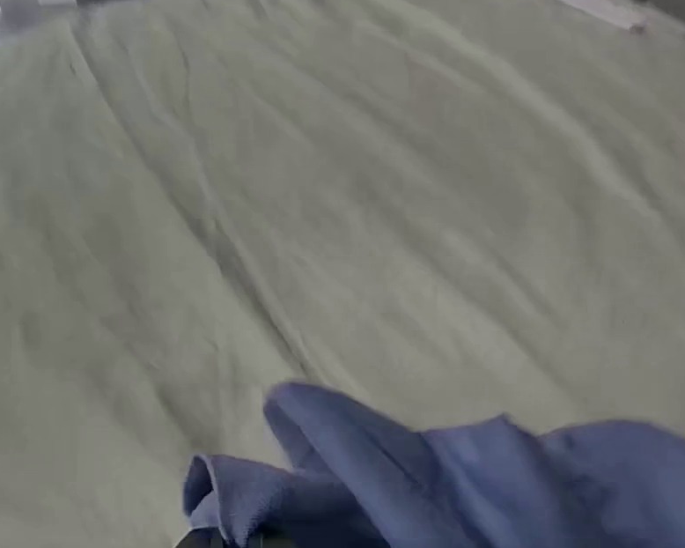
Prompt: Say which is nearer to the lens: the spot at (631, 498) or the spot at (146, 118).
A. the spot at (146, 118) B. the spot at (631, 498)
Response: B

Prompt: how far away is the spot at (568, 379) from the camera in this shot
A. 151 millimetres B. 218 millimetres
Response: B

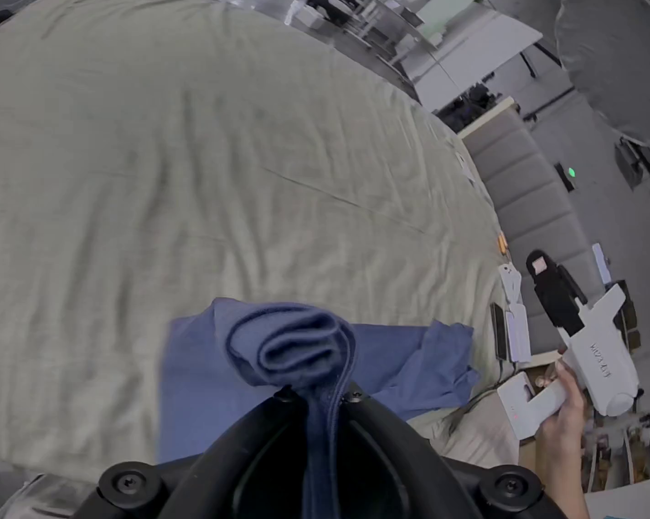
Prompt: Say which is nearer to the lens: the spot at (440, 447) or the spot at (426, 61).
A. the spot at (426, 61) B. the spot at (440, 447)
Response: B

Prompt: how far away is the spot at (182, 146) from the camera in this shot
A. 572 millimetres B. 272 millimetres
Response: B

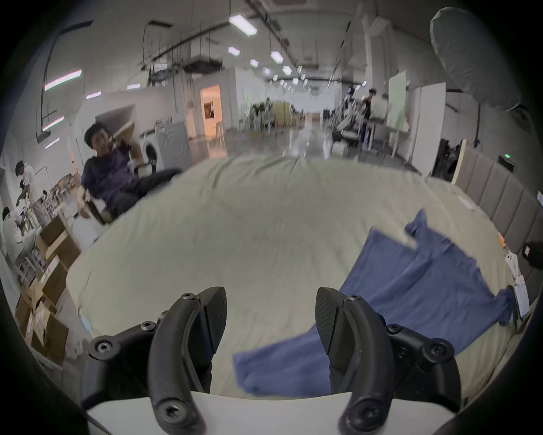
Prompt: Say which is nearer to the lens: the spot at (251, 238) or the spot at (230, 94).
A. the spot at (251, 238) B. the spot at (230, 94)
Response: A

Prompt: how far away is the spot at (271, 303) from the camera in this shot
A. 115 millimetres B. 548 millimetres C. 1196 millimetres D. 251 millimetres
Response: D

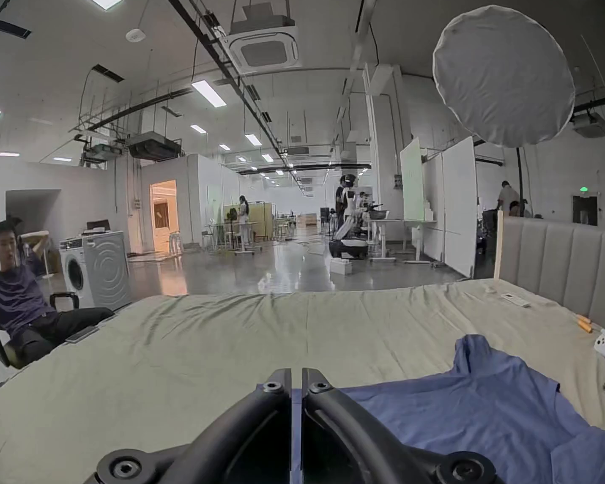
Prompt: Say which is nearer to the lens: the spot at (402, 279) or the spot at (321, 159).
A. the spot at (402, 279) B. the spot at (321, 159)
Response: A

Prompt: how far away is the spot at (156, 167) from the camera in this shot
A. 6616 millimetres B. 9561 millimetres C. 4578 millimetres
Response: A

